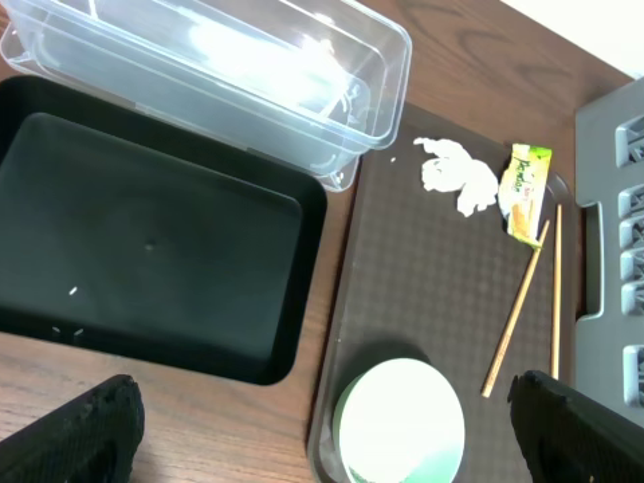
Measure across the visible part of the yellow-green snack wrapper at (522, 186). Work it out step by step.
Physical span ~ 11.6 cm
Edges: (516, 238), (528, 145)
Span in the image = sqrt((528 - 516)**2 + (238 - 145)**2) = 94 px
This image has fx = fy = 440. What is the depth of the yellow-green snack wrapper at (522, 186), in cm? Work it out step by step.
Distance = focal length * physical span / span in the image = 440 * 11.6 / 94 = 54.3 cm
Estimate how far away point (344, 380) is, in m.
0.398
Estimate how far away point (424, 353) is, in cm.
43.6
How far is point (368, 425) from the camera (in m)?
0.385
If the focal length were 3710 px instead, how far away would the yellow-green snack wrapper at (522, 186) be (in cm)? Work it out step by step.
Distance = focal length * physical span / span in the image = 3710 * 11.6 / 94 = 457.8 cm
